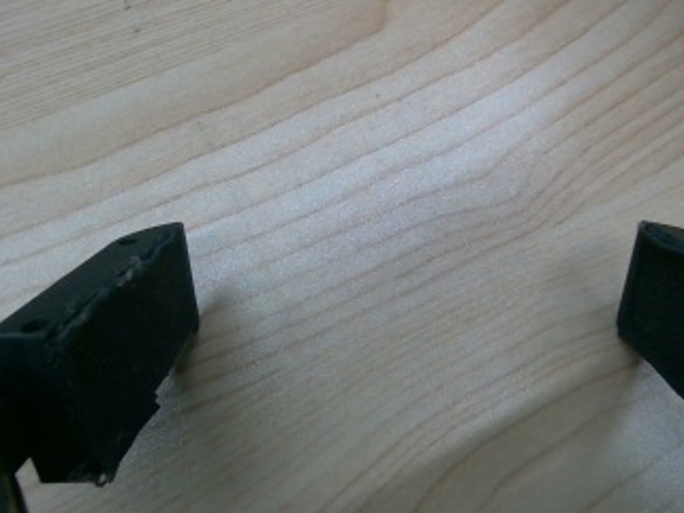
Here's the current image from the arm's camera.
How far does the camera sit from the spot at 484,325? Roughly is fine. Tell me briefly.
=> The depth is 93 millimetres.
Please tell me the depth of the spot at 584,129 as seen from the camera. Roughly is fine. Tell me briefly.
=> 110 millimetres.
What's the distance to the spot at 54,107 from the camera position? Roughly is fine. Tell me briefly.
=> The spot at 54,107 sits about 120 millimetres away.
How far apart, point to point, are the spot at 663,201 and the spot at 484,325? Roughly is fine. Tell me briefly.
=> Close to 53 millimetres.
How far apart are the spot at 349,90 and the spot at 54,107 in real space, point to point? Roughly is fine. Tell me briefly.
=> roughly 74 millimetres
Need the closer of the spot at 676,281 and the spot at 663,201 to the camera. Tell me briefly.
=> Pretty sure it's the spot at 676,281.
